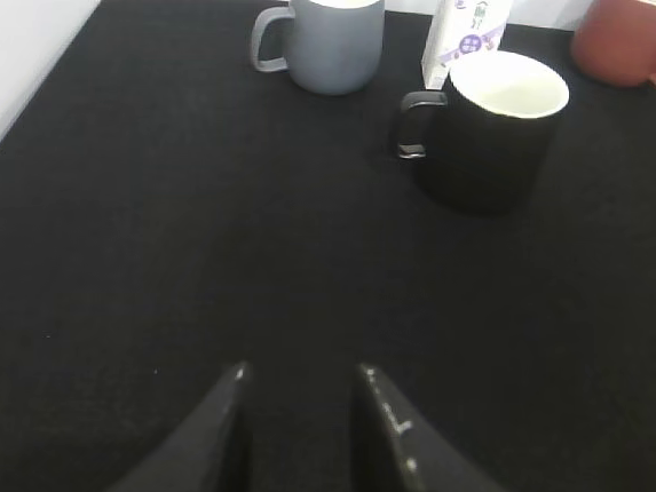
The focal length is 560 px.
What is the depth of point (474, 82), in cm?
41.5
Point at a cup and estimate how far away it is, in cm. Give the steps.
Position in the image: (333, 37)
Edges: (251, 47), (381, 47)
Span in pixels = 381 - 251 = 130 px
True span ≈ 11.4 cm
Depth = focal length · true span / span in pixels = 560 · 11.4 / 130 = 49.1 cm
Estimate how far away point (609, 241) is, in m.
0.402
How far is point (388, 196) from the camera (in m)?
0.421
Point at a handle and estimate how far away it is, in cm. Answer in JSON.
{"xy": [416, 100], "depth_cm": 39.4}
